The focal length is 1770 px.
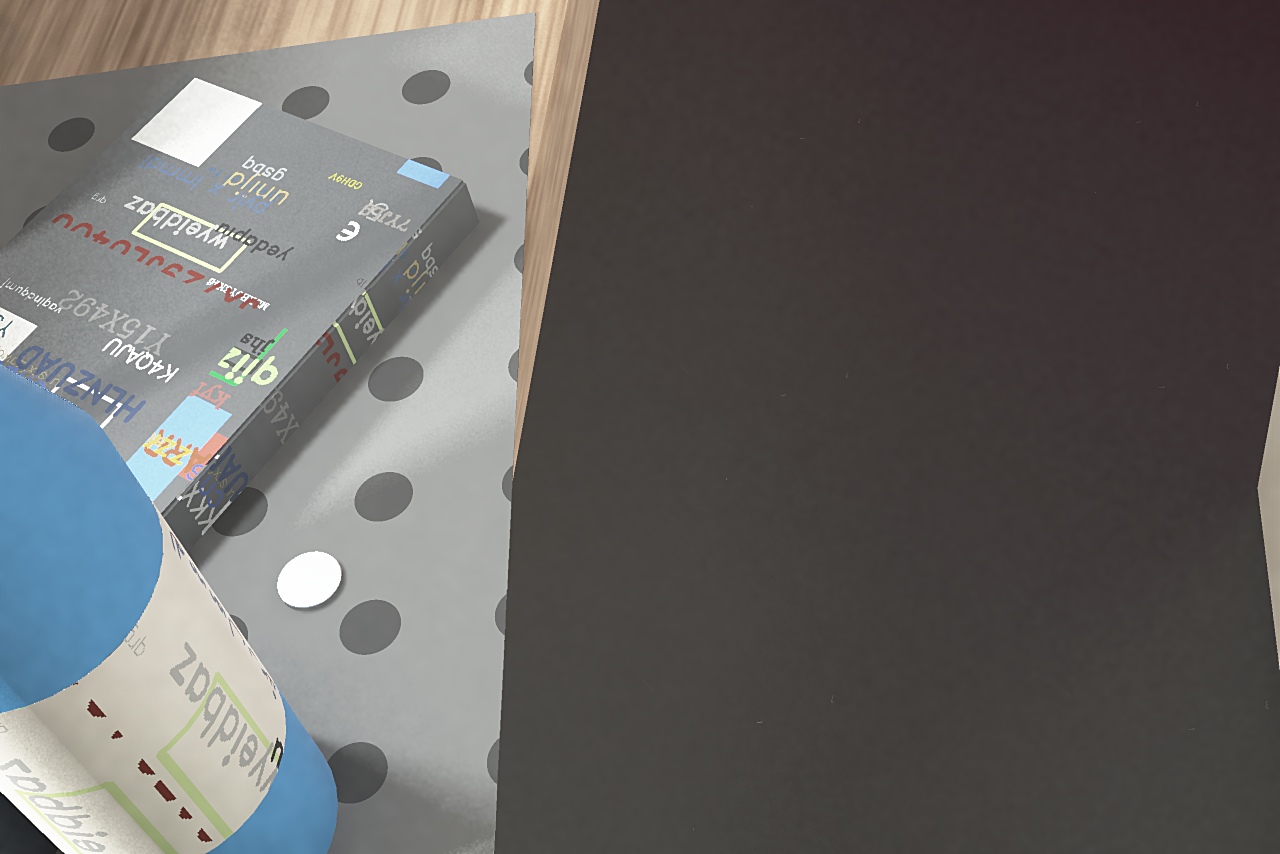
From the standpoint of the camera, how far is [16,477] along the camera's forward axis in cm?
31.2

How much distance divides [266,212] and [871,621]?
1.02m

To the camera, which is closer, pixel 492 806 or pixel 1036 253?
pixel 492 806

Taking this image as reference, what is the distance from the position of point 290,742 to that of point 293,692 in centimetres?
5.2

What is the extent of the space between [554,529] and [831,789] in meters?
0.36

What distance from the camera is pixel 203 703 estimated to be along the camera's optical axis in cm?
36.9

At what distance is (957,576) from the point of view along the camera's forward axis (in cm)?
150.3

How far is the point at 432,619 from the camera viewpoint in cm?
47.0

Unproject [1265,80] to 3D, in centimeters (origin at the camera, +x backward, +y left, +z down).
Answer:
(-179.1, -63.2, -35.0)

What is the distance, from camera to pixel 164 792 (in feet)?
1.22

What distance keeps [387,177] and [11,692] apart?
256mm

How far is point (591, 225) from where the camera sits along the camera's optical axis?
5.999ft

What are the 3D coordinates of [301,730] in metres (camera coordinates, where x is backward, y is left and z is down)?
(-0.426, 0.081, 0.073)

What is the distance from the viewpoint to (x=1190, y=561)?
4.838 ft

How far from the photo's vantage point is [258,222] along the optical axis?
0.55 metres

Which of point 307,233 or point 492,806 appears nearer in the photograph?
point 492,806

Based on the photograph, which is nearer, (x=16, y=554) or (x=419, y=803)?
(x=16, y=554)

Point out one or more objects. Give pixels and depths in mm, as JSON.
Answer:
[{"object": "book", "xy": [218, 285], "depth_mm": 533}]
